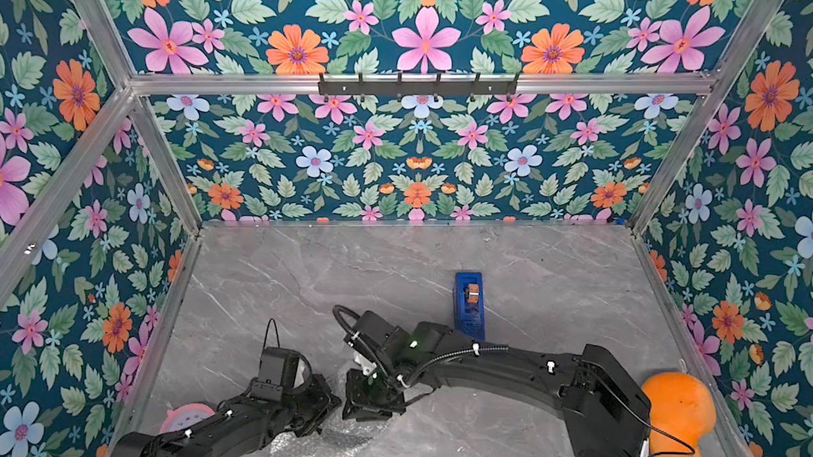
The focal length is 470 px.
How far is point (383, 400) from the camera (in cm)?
73.1
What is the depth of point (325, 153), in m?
1.104
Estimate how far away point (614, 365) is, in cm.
52.2
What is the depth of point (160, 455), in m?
0.482
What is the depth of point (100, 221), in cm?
90.0
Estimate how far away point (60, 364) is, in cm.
79.3
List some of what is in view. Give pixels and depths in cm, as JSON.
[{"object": "black hook rail", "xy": [400, 87], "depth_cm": 93.6}]
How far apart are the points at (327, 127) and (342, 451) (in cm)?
68.0
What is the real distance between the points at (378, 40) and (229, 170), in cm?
48.8
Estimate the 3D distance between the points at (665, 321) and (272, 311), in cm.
88.5
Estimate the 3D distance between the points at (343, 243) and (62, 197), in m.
0.599
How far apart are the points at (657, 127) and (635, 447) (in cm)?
81.7
